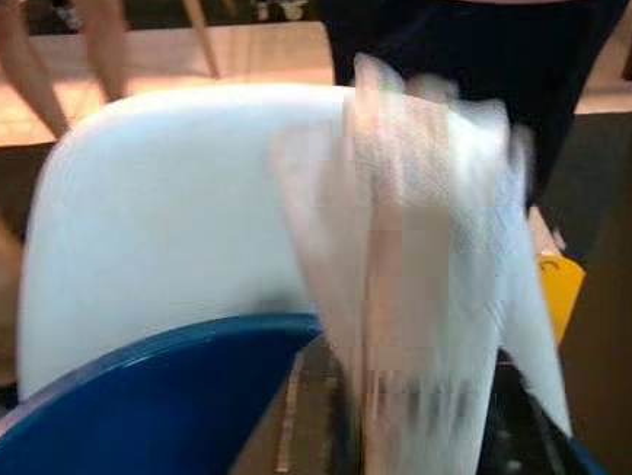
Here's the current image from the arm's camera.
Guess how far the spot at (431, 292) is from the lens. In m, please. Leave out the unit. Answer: 0.062
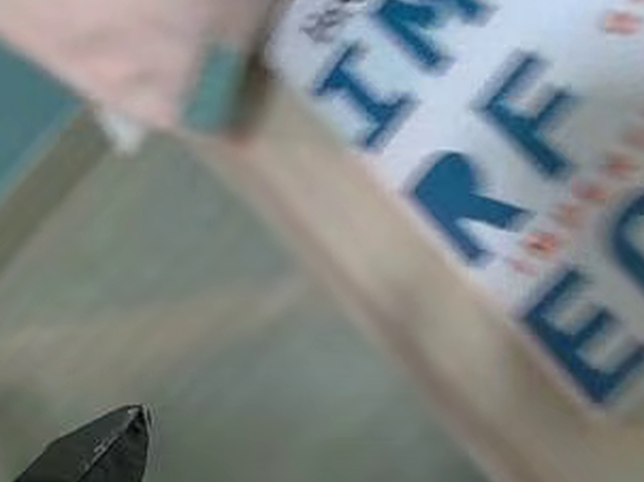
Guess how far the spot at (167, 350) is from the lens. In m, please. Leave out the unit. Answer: 0.896
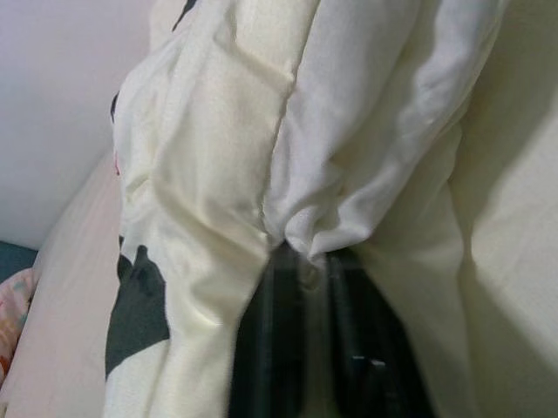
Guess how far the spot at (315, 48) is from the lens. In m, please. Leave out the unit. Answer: 0.079
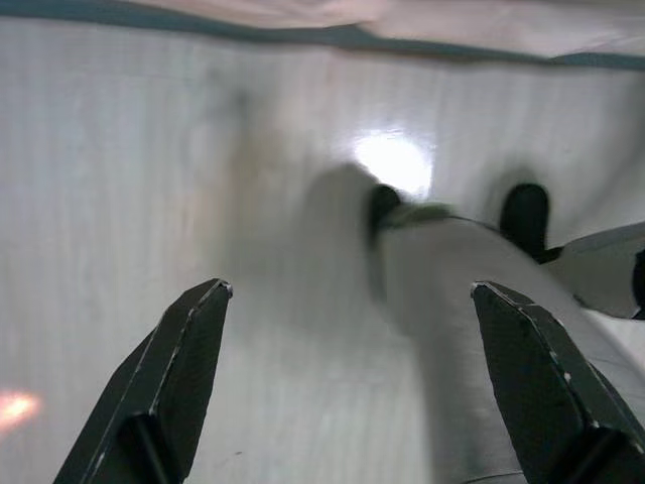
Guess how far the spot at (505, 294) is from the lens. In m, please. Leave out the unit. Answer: 0.097
